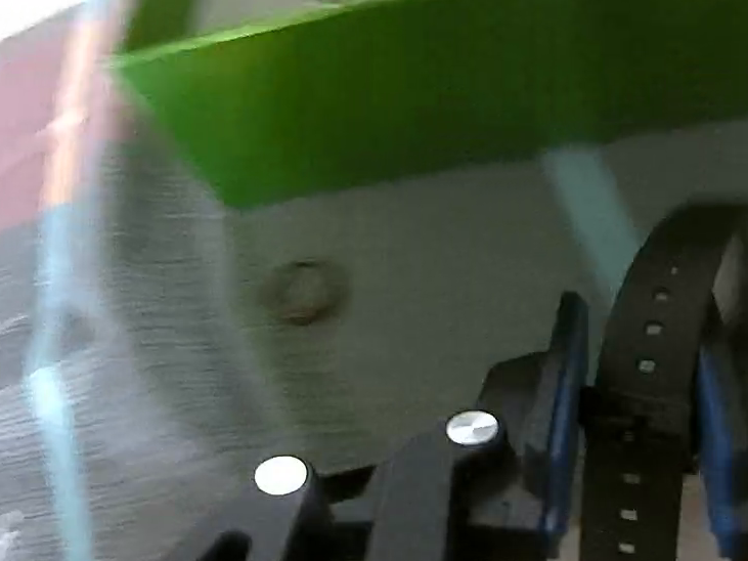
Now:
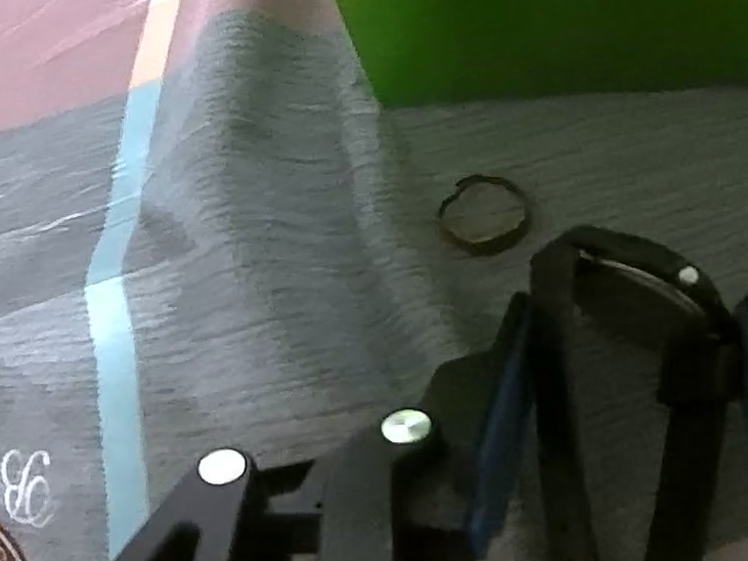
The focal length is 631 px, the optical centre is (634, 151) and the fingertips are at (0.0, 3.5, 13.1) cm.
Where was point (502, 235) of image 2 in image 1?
[316, 308]
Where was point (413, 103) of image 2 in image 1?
[254, 204]
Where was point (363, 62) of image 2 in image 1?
[209, 180]
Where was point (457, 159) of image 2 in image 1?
[288, 246]
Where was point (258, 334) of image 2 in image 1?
[149, 401]
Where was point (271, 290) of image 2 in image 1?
[156, 366]
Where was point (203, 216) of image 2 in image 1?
[103, 313]
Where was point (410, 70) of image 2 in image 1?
[247, 180]
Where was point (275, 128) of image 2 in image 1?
[150, 237]
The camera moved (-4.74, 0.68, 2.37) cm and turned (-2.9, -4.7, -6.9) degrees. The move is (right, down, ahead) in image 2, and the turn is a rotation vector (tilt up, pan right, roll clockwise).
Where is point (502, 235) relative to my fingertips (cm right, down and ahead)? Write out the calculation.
Same point in image 1: (316, 308)
Lens distortion: too large to triangulate
Depth ~ 13.6 cm
Right of the camera = (x - centre x) * depth / focal length = (502 - 634) * 13.6 / 631 = -2.8 cm
Down from the camera = (y - centre y) * depth / focal length = (235 - 151) * 13.6 / 631 = 1.8 cm
From the fingertips = (right, down, depth) - fingertips = (-2.8, 1.8, 13.6) - (0.0, 3.5, 13.1) = (-2.8, -1.7, 0.5) cm
Between the fingers? maybe
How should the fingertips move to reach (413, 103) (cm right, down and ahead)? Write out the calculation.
Same point in image 1: (254, 204)
Lens distortion: too large to triangulate
Depth ~ 15.3 cm
Right of the camera ~ -5.6 cm
Down from the camera ~ -1.2 cm
From the fingertips = (right, down, depth) - fingertips = (-5.6, -1.2, 15.3) - (0.0, 3.5, 13.1) = (-5.6, -4.7, 2.2) cm
Between the fingers? no
